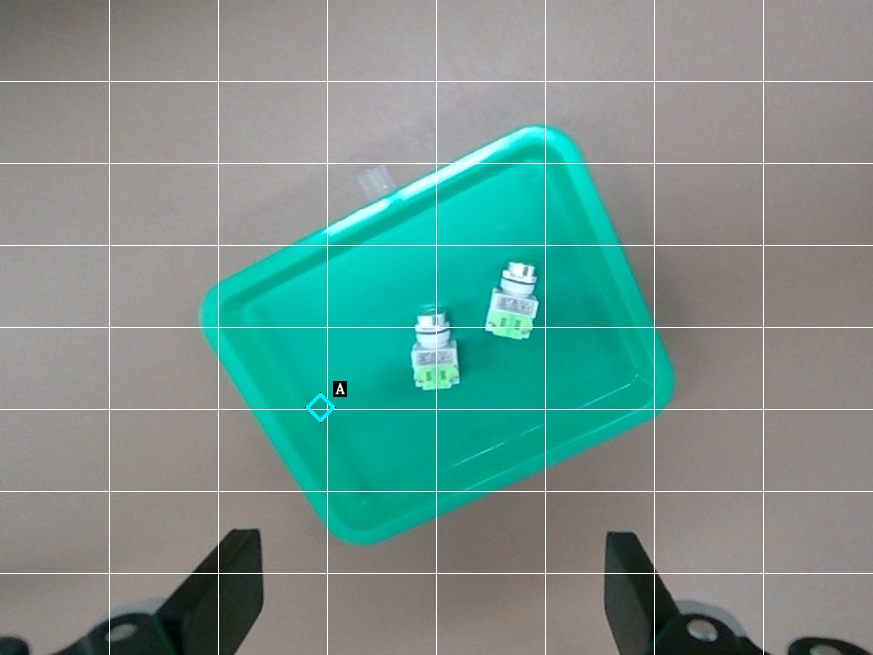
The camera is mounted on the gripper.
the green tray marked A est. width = 33.1 cm.
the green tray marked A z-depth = 51.9 cm.
